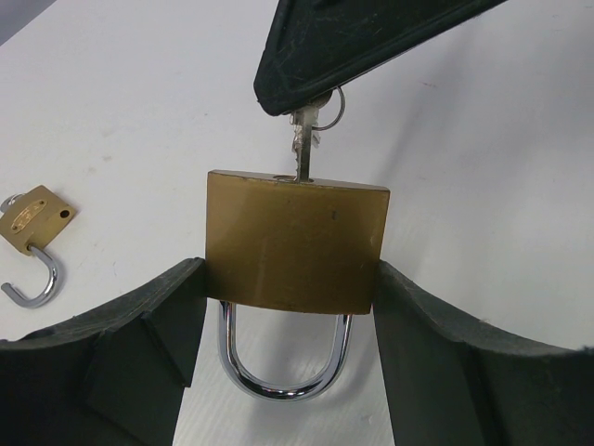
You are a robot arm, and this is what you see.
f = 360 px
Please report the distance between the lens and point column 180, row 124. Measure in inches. 12.6 in
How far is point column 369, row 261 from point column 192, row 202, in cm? 18.4 cm
